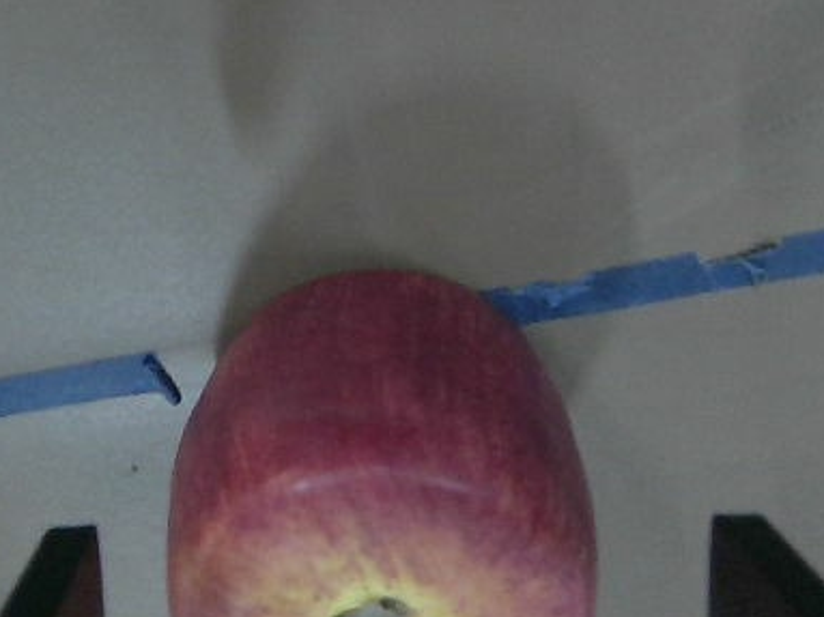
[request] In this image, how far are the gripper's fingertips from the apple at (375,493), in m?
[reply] Approx. 0.018m
